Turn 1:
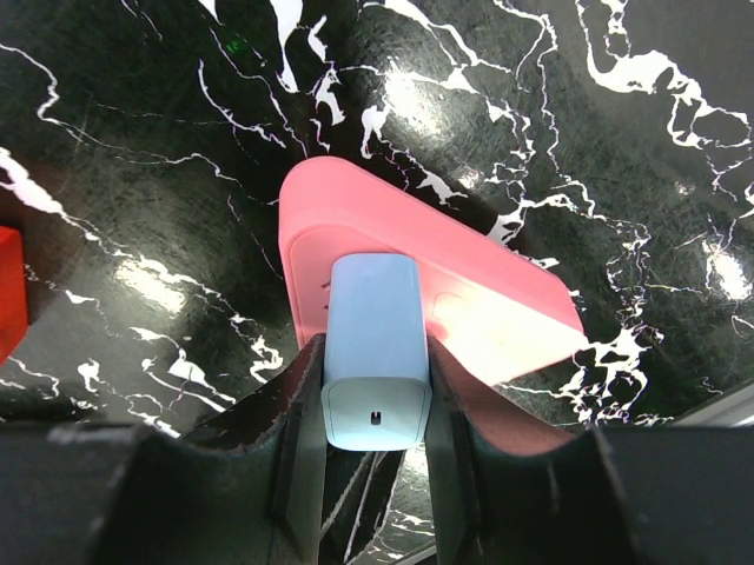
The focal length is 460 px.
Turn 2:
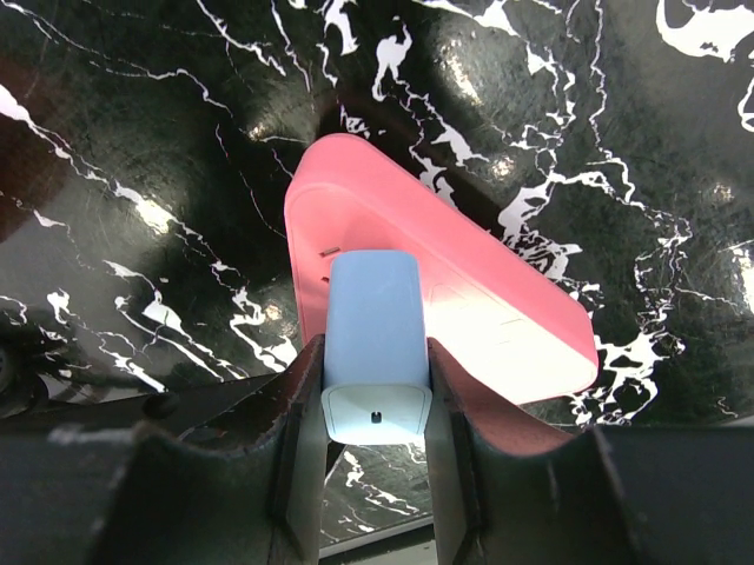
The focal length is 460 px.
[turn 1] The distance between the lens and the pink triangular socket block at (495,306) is 16 cm.
